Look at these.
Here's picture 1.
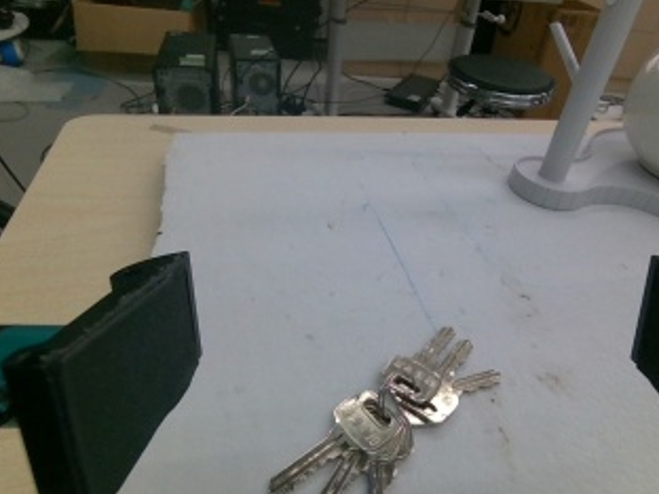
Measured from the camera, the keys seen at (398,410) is 18.2 cm away.
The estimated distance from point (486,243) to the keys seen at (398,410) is 14.4 cm.
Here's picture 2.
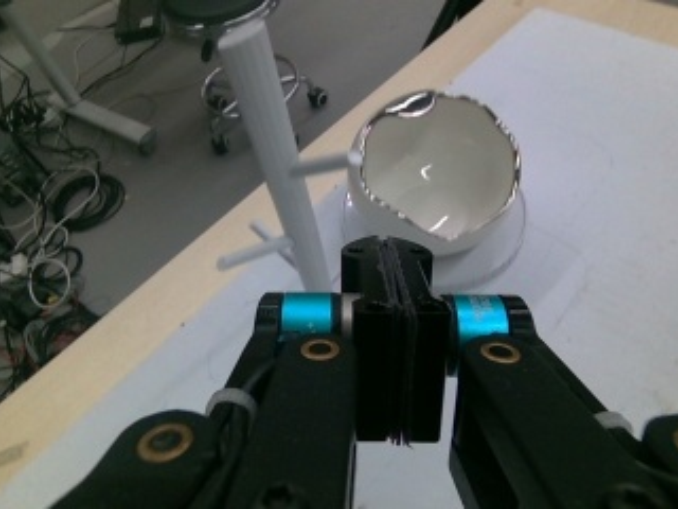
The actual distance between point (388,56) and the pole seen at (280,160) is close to 161.7 cm.
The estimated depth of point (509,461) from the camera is 5.7 cm.
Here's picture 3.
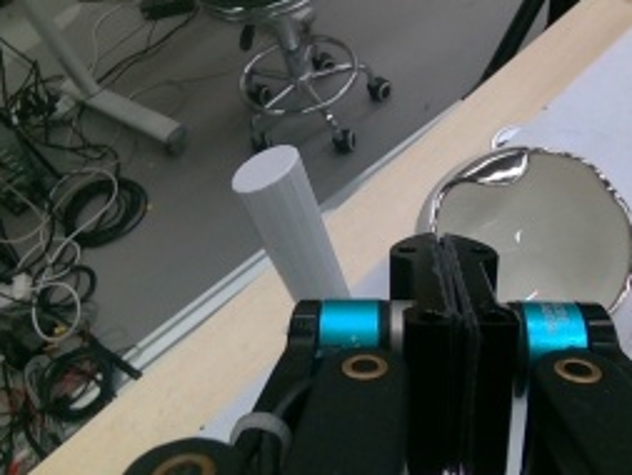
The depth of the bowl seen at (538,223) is 35.7 cm.
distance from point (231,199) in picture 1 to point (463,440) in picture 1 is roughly 20.2 cm
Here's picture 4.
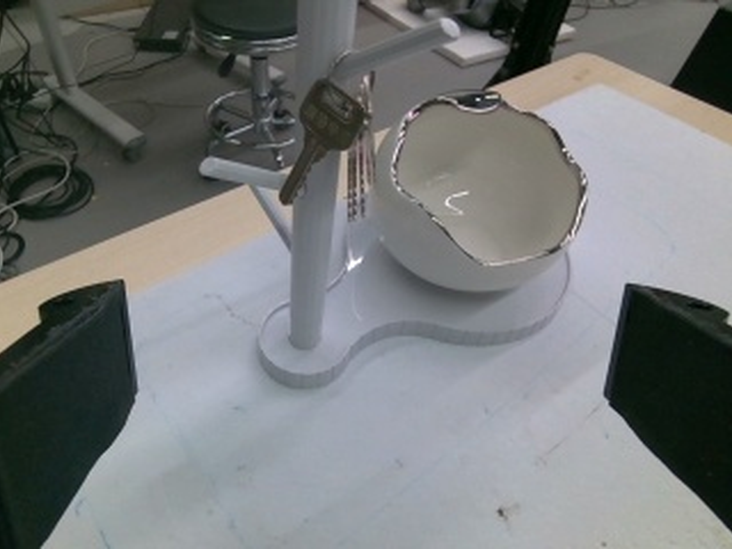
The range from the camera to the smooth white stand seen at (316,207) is 22.3 cm.
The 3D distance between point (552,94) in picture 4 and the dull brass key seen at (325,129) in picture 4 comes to 53.5 cm.
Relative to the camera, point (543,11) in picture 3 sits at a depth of 155.8 cm.
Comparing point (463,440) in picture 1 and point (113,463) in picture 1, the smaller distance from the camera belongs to point (113,463) in picture 1.
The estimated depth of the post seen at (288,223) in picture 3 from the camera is 16.0 cm.
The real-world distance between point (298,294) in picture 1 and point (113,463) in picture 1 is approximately 17.3 cm.
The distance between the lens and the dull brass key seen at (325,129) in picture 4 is 18.2 cm.
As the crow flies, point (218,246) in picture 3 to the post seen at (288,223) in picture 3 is 122.3 cm.
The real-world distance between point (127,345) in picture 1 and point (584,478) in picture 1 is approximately 17.7 cm.
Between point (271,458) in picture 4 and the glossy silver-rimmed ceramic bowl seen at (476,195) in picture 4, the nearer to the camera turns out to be point (271,458) in picture 4.
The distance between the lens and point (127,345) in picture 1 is 7.1 cm.
